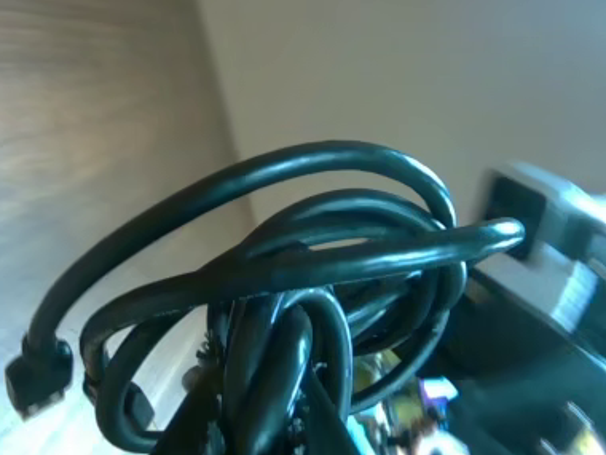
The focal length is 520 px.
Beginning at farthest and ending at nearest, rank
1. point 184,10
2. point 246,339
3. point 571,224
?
point 184,10 > point 571,224 > point 246,339

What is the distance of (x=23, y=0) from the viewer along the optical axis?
396 millimetres

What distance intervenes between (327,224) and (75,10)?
0.466m

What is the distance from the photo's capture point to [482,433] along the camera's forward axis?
231 mm

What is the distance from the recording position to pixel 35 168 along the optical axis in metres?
0.387

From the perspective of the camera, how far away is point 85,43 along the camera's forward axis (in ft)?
1.568

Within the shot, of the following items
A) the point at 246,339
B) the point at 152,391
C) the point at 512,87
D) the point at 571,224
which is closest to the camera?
the point at 246,339

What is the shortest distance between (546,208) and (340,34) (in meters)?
0.629

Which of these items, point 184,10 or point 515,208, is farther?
point 184,10

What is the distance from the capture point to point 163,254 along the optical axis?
57.6 cm

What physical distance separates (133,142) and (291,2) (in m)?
0.406

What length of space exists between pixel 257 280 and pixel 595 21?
84.4 centimetres

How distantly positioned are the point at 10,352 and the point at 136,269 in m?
0.182

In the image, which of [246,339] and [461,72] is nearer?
[246,339]

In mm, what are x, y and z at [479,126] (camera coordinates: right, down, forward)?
(276, -159, 834)

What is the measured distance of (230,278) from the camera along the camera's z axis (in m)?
0.093

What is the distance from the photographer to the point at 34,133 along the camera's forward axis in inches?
15.38

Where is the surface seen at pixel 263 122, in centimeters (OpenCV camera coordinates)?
(-6.8, -18.1, 88.1)

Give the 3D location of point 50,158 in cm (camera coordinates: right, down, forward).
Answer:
(-20.8, -5.6, 40.6)

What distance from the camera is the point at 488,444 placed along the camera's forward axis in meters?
0.234

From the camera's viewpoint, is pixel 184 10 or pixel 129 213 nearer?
pixel 129 213

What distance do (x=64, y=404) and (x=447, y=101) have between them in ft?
2.258

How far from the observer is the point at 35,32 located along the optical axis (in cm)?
40.9
